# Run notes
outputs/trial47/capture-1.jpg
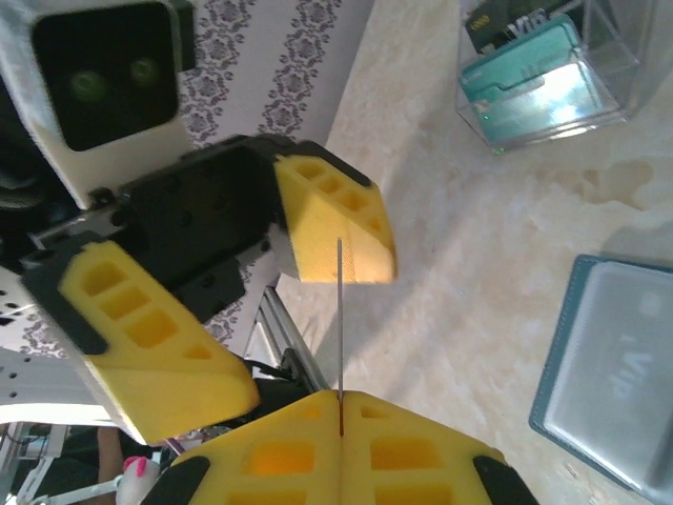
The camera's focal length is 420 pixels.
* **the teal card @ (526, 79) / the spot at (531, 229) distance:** 9.6 centimetres
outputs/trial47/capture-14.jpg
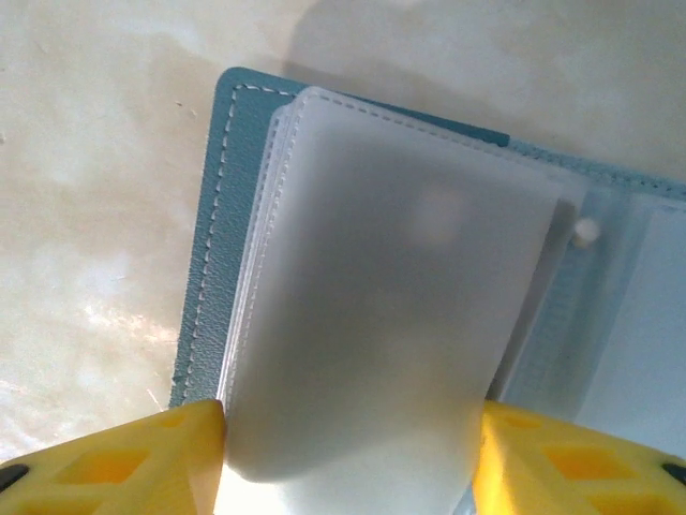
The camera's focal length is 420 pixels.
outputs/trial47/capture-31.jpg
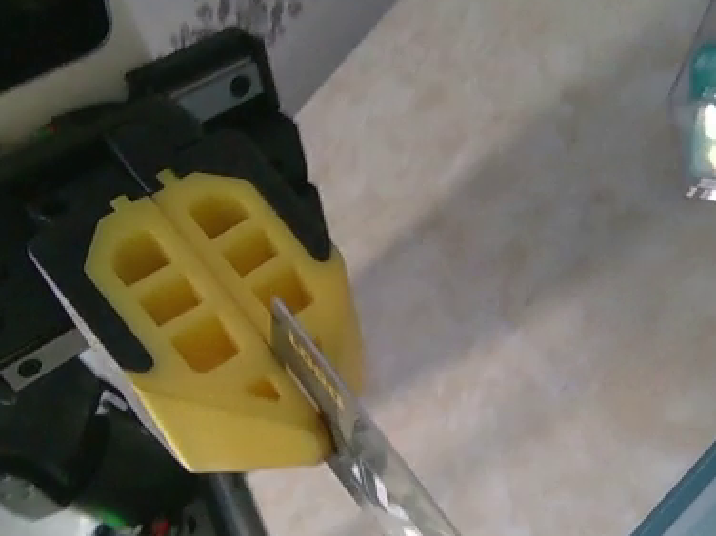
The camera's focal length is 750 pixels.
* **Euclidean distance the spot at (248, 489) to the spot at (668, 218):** 29.1 centimetres
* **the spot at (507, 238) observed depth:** 42.2 centimetres
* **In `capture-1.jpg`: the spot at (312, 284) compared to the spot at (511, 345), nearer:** The spot at (511, 345)
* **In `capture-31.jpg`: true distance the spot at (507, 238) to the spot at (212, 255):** 28.7 centimetres
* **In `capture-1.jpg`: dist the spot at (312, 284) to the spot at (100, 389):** 49.1 centimetres
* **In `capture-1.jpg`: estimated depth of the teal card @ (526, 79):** 25.9 centimetres
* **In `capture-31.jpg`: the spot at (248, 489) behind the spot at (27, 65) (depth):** 29.9 centimetres
